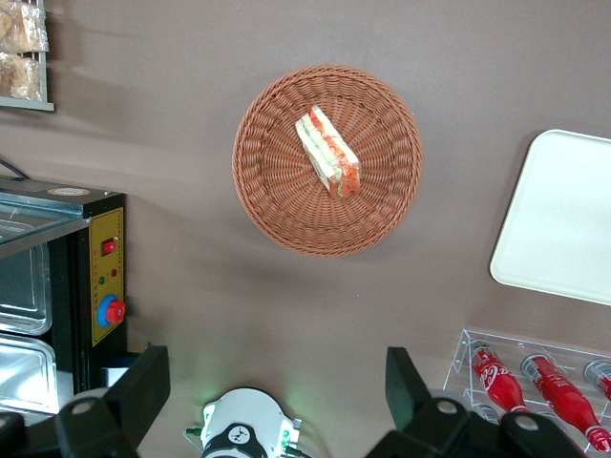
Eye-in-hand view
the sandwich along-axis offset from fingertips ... 37.5 cm
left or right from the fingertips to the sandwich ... right
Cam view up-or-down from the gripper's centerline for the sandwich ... up
